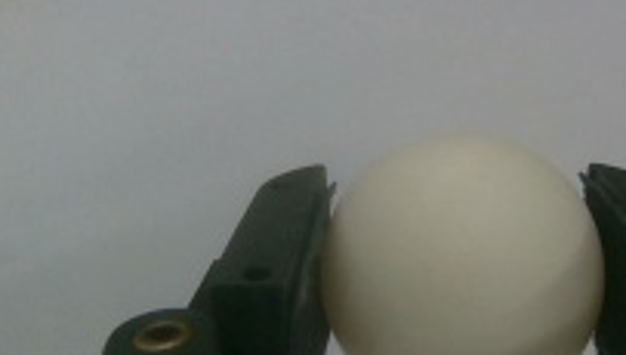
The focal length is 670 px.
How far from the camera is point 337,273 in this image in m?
0.090

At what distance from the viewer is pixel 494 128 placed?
0.262 meters

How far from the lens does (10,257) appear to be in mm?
219

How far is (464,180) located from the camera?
7.2 cm

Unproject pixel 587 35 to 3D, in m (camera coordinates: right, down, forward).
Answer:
(0.128, -0.066, 0.298)

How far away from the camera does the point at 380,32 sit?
0.953 ft

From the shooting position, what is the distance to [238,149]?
248 millimetres

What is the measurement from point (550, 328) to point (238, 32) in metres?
0.229

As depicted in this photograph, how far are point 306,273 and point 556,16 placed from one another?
0.265m

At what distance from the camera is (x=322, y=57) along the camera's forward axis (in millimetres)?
280

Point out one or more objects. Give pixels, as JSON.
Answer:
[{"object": "cream ball", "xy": [464, 273]}]

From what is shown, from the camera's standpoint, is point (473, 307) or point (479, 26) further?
point (479, 26)

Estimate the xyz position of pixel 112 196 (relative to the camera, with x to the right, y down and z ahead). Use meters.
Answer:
(-0.066, 0.006, 0.234)

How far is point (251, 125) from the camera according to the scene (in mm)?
256

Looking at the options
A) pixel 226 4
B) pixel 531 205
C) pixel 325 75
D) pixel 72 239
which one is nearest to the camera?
pixel 531 205

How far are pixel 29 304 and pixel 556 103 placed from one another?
0.208 meters

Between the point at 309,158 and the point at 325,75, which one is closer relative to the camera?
the point at 309,158
